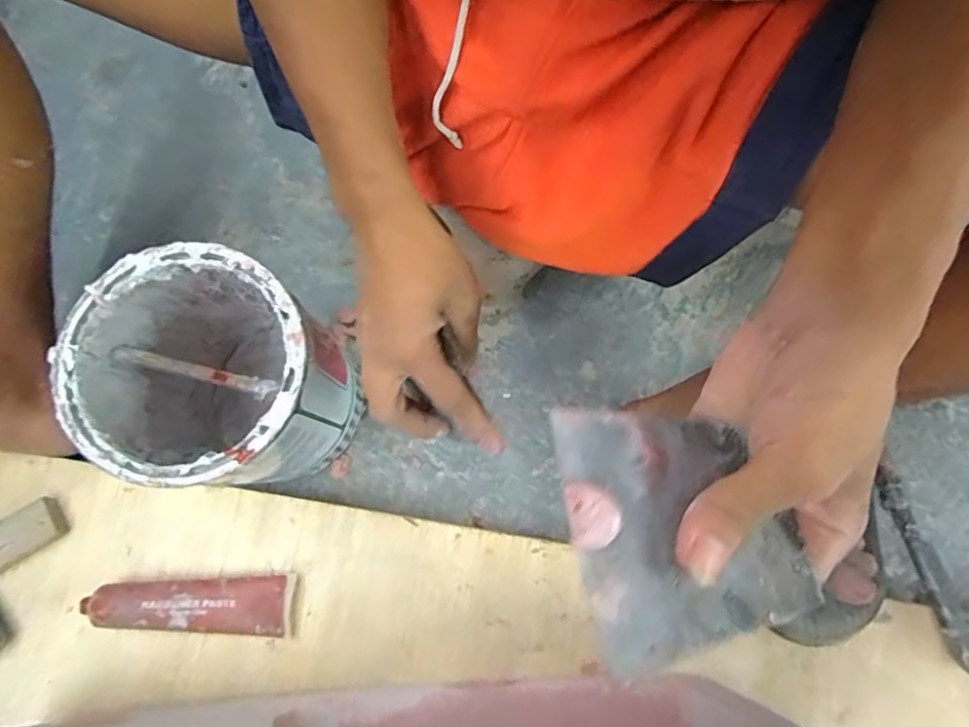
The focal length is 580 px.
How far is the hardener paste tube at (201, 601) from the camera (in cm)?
50.0
